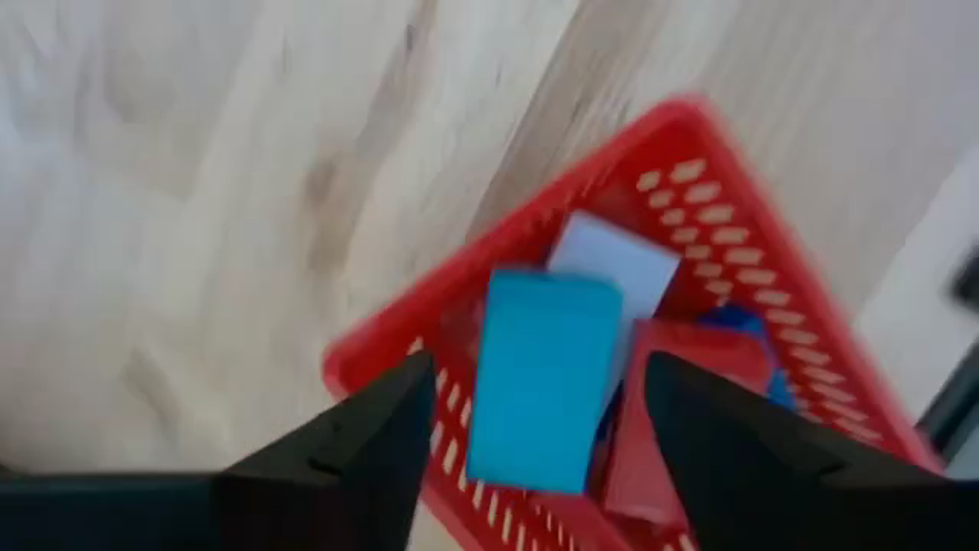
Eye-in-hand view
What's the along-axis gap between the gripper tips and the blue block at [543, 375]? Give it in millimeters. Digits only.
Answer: 17
